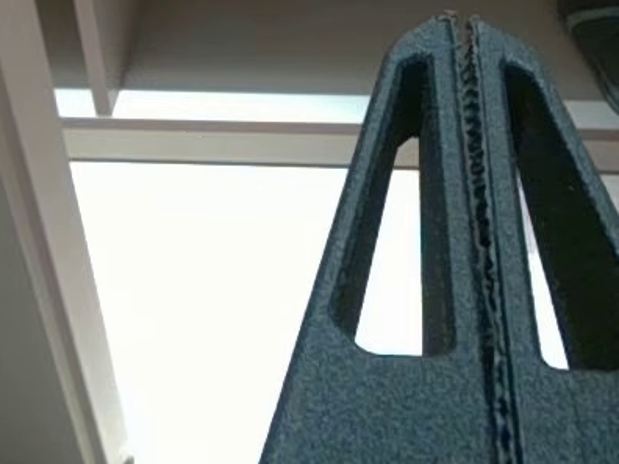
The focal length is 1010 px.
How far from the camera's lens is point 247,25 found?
1.232 meters

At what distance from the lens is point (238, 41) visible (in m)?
1.216

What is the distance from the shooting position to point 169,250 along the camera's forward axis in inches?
41.93

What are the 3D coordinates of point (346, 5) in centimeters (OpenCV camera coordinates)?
(4.6, -28.6, 125.0)

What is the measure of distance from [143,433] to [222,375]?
8.8 centimetres

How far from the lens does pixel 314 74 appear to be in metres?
1.177

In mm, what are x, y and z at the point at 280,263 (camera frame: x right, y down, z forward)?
(-29, 30, 1051)

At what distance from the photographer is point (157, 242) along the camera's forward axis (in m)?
1.072

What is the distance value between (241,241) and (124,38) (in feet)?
0.979

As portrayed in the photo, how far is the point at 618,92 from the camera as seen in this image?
111.6 cm

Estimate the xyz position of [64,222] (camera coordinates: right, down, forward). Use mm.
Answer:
(-164, -8, 692)

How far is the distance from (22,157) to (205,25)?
0.645 metres

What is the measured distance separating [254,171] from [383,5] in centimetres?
29.0

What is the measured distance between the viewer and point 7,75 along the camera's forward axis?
583 mm

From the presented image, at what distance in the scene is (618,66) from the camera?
1.142m

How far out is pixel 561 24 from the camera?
121.6cm

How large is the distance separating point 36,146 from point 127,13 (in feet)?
1.892
